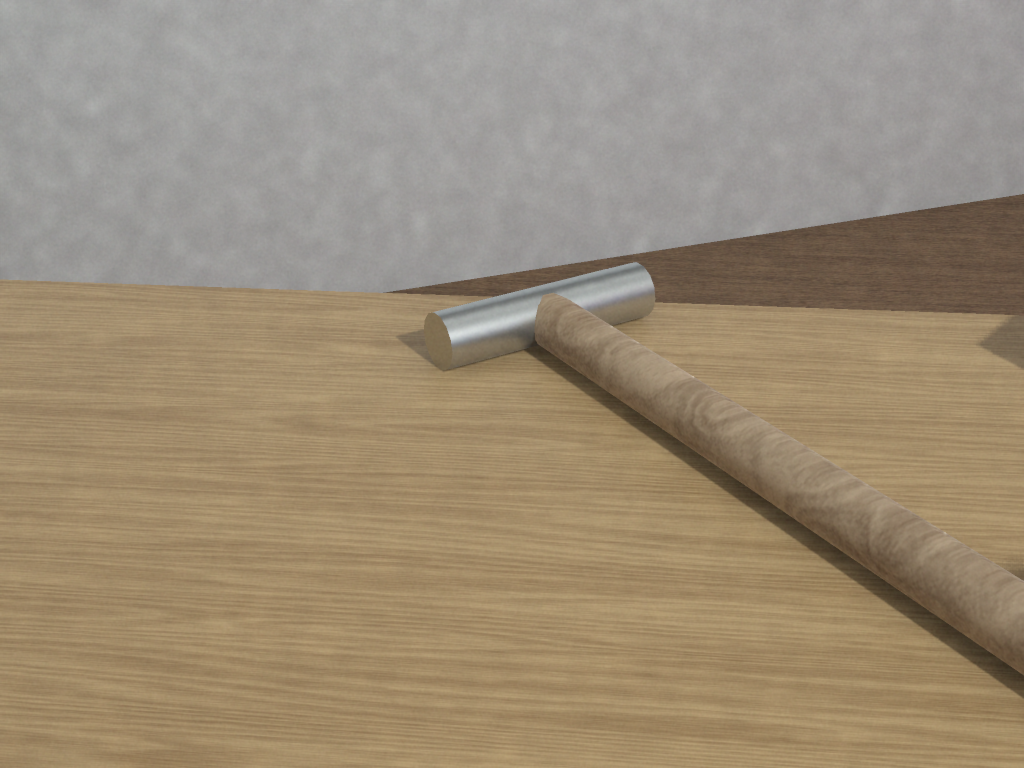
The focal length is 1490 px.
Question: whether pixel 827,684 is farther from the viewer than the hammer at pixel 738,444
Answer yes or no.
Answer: No

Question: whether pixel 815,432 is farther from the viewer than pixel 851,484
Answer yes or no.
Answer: Yes

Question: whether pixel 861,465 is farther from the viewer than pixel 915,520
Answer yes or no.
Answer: Yes

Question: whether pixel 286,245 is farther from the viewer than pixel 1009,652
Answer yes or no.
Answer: Yes

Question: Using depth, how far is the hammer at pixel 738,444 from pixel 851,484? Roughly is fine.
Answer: Approx. 5 centimetres

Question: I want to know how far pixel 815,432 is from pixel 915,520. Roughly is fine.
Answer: Approx. 11 centimetres

